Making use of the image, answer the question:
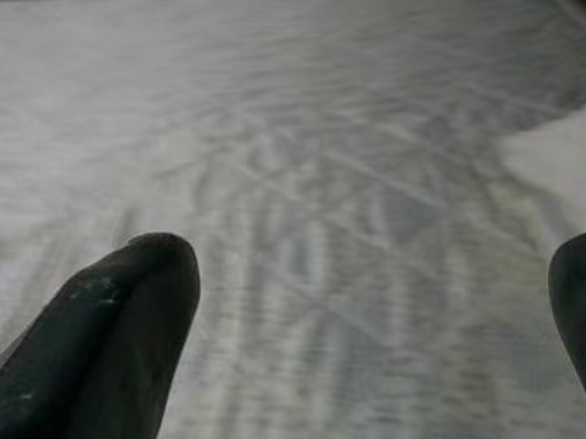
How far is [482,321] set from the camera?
1.561 feet

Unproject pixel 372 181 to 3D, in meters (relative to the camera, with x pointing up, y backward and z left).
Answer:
(0.043, -0.645, -0.091)

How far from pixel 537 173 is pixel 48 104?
2.287 ft

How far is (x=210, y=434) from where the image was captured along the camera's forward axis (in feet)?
1.370

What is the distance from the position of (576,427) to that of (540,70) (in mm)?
600

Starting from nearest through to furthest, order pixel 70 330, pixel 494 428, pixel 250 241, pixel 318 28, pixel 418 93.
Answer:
pixel 70 330 → pixel 494 428 → pixel 250 241 → pixel 418 93 → pixel 318 28

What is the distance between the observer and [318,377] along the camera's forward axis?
44.6cm

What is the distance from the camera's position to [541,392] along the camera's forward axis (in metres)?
0.419

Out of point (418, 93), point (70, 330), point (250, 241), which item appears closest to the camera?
point (70, 330)

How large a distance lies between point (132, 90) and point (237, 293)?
1.563ft

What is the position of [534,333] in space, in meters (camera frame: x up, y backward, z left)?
(-0.096, -0.462, -0.204)

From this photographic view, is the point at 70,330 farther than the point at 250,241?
No

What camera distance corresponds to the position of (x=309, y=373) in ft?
1.476

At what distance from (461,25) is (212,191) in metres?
0.584

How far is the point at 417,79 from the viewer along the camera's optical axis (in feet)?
2.746

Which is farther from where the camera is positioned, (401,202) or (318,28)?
(318,28)

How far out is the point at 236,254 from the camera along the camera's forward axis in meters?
0.568

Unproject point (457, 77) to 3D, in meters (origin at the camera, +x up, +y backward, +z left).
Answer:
(0.211, -0.832, -0.245)

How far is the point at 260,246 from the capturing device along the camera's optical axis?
0.574 m

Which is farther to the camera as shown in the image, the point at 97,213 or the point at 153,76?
the point at 153,76

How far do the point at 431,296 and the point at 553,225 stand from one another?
122mm

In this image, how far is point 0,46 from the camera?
3.445ft

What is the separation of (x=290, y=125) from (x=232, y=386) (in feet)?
1.322
